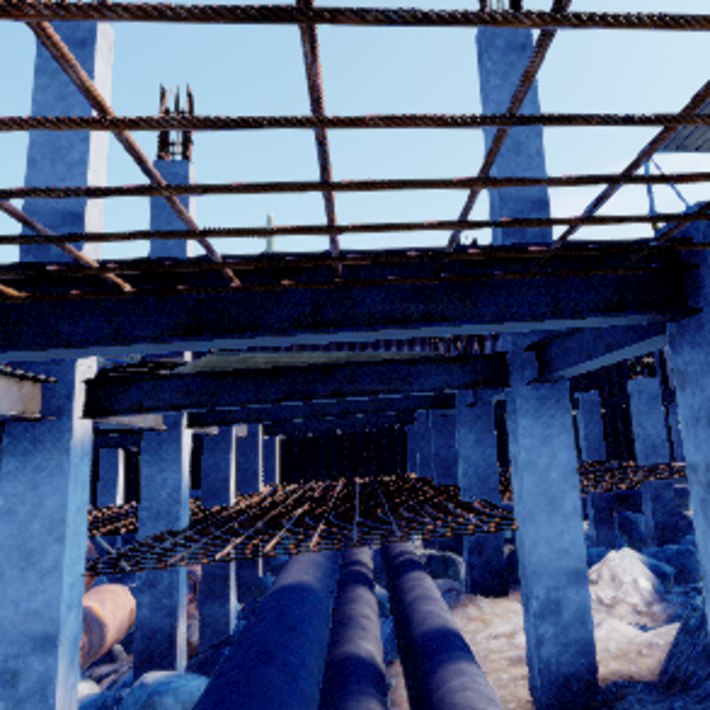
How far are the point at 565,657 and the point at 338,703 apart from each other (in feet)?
9.50

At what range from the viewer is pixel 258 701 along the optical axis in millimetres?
4266

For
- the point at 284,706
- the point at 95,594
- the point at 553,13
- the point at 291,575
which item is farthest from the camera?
the point at 95,594

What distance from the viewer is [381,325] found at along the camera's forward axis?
3.57m

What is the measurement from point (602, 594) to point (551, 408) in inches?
263

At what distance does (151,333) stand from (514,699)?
675 cm

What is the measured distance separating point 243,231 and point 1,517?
21.7 ft

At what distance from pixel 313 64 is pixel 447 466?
17.1m

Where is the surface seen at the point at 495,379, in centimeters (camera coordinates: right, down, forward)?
(162, 23, 868)

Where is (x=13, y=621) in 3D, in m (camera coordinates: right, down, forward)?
(-2.93, 2.27, 8.27)

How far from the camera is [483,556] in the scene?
517 inches

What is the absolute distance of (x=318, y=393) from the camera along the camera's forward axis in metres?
8.70

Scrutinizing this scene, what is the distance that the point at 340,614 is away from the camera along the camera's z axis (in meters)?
9.57

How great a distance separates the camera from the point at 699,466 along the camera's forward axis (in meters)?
3.79

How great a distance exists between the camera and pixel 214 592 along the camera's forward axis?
18.1m

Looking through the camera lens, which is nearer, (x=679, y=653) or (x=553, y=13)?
(x=553, y=13)

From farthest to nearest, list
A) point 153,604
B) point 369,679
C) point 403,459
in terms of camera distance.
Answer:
1. point 403,459
2. point 153,604
3. point 369,679

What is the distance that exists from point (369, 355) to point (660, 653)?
4.71m

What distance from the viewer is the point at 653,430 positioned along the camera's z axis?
18.2 meters

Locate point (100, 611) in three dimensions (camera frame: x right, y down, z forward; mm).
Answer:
(-4750, 4831, 17821)

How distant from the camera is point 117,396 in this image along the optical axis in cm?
874

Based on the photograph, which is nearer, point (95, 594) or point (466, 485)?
point (466, 485)

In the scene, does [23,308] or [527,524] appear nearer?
[23,308]
